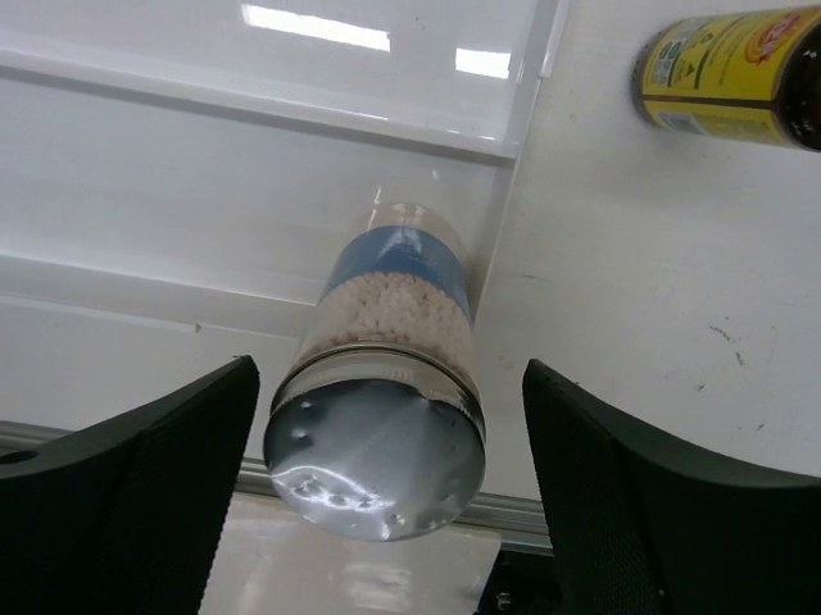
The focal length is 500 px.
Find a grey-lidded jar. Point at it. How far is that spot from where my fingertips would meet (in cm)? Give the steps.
Where the fingertips would meet: at (389, 371), depth: about 14.9 cm
Grey-lidded jar: at (375, 434), depth: about 12.0 cm
Forward = object depth - fingertip depth = 12.0 - 14.9 = -2.9 cm
Right of the fingertips: about -0.2 cm
Down from the fingertips: about 1.2 cm
Distance = sqrt(forward^2 + right^2 + down^2) = sqrt((-2.9)^2 + (-0.2)^2 + 1.2^2) = 3.1 cm
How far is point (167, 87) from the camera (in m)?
0.224
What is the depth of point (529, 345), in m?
0.284
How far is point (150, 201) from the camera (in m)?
0.249
